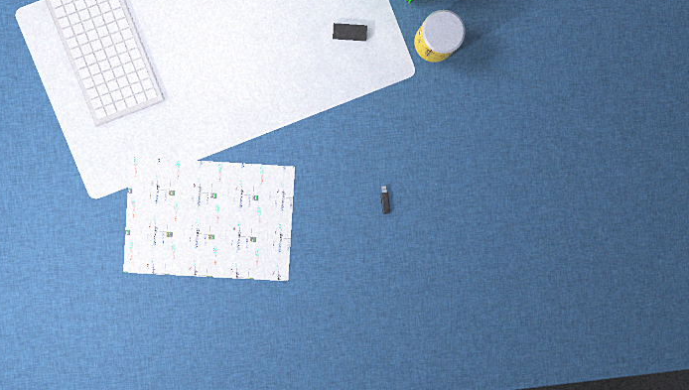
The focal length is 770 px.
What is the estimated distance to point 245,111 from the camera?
1411mm

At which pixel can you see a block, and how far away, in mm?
(349,32), 1398 mm

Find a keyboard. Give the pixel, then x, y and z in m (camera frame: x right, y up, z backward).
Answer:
[99,38], at (-0.433, 0.278, -1.385)

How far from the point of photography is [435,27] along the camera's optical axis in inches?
51.59

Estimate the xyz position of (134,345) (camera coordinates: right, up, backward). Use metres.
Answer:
(-0.381, -0.274, -1.414)

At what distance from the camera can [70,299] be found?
55.42 inches

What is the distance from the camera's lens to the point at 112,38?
1.382 m

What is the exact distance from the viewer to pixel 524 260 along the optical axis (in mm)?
1436

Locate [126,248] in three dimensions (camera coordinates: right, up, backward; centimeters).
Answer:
(-39.4, -9.7, -140.8)

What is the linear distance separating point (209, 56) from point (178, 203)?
273mm

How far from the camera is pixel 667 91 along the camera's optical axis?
143.9 centimetres

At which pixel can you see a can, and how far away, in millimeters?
[439,36], 1311 millimeters

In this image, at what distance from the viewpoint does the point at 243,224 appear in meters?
1.415

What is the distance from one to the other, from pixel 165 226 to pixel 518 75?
0.705 m

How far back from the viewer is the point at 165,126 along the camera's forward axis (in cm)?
140.6

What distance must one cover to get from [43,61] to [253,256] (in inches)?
20.14

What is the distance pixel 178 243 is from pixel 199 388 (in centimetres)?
26.8
